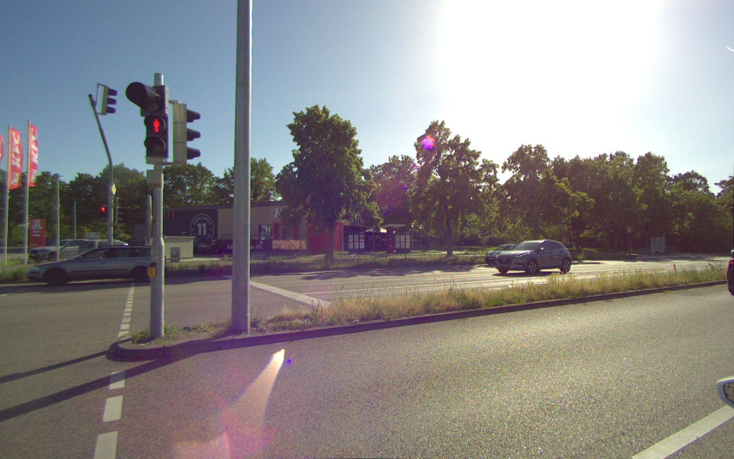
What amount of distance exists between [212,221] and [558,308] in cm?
4339

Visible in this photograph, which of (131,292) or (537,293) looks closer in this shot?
(537,293)

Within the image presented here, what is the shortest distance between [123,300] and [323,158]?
1914cm

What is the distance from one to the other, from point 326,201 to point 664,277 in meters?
19.3

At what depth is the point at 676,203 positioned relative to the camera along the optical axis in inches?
1949

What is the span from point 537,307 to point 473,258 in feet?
71.4

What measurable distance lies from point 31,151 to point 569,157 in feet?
201

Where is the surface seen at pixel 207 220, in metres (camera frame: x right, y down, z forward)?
(-19.42, -1.29, 44.86)

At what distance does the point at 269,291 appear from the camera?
423 inches

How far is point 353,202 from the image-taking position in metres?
29.8

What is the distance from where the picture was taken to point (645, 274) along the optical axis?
37.8ft

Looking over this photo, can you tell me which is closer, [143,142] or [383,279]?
[143,142]

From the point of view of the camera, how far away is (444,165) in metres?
34.0

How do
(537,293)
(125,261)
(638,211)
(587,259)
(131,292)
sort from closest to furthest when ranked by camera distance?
(537,293)
(131,292)
(125,261)
(587,259)
(638,211)

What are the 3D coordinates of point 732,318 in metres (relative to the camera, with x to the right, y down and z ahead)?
(6.77, 1.55, 7.03)

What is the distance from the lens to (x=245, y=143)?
5414 mm

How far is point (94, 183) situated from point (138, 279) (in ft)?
214

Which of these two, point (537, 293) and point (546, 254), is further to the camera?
point (546, 254)

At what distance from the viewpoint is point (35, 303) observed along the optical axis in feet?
28.1

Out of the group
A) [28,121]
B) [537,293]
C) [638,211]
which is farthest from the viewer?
[638,211]

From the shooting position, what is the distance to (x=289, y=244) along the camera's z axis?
3187 cm

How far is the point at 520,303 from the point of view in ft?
25.5

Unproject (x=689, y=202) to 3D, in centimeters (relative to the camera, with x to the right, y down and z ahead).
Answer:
(4886, -430, 5759)
